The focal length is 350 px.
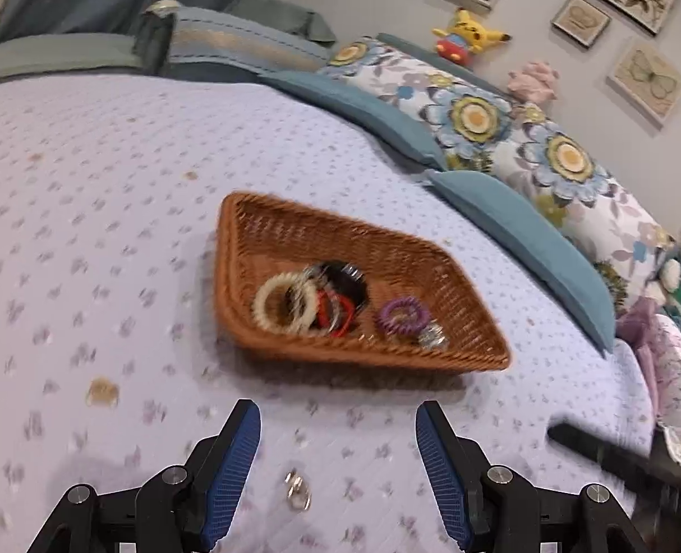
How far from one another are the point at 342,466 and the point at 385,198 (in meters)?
0.575

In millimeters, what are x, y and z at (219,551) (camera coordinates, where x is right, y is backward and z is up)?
(-66, -133, -143)

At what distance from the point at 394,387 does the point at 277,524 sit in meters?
0.170

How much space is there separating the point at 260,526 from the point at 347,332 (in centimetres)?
17.6

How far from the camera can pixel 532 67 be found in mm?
970

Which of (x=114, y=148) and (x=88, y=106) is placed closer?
(x=114, y=148)

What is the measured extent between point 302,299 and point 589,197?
958mm

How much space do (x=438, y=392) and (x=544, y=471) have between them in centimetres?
16.4

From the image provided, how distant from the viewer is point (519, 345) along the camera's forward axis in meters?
0.523

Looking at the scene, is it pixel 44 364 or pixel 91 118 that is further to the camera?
pixel 91 118

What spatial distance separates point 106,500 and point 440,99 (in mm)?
1184

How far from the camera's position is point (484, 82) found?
1.052m

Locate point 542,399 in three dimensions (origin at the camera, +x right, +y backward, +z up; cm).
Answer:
(28.1, -39.8, -16.1)

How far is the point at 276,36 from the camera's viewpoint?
1030 mm

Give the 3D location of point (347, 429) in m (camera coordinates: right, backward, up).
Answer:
(0.005, -0.244, -0.115)

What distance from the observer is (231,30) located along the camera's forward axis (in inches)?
34.26

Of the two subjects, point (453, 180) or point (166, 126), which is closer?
point (166, 126)

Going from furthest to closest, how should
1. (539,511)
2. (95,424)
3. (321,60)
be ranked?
(321,60), (95,424), (539,511)

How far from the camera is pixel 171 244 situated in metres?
0.307

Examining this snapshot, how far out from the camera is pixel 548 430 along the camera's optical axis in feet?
0.554

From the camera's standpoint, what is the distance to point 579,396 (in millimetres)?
479

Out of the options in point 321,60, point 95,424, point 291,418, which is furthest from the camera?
point 321,60

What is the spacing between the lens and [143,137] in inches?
17.67
